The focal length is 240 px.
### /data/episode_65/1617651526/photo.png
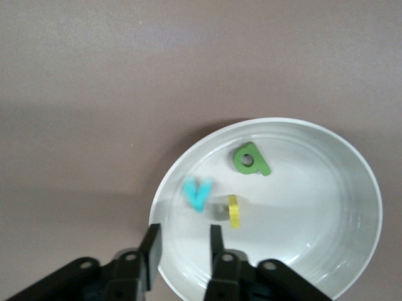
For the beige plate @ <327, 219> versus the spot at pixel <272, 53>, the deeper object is the beige plate @ <327, 219>.
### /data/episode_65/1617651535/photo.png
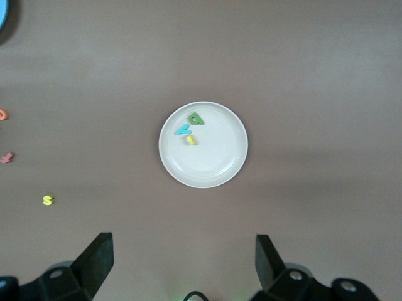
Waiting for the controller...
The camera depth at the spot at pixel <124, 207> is 605 mm.
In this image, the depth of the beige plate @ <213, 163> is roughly 573 mm.
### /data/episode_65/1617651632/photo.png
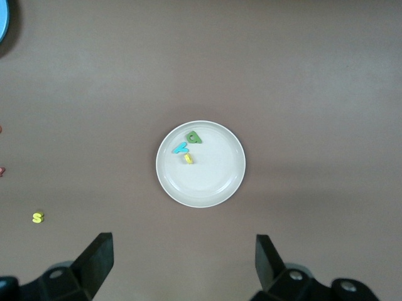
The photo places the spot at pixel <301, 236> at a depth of 597 mm.
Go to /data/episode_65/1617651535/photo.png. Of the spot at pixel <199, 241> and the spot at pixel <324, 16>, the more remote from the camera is the spot at pixel <199, 241>.
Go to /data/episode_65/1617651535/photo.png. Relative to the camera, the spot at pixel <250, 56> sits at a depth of 524 mm.
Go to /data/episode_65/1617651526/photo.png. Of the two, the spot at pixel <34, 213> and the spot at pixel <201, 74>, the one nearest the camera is the spot at pixel <201, 74>.
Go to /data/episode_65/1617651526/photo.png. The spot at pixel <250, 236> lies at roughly 230 mm from the camera.
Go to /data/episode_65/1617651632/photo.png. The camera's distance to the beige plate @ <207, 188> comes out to 567 mm.
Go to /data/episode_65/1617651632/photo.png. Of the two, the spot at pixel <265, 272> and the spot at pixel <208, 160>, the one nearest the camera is the spot at pixel <265, 272>.
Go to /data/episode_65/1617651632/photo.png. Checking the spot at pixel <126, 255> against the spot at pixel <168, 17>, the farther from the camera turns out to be the spot at pixel <126, 255>.
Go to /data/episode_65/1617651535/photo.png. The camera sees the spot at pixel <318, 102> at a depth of 545 mm.
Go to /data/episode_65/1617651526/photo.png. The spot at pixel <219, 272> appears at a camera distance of 106 mm.
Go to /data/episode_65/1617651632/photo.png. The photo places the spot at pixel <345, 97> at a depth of 543 mm.
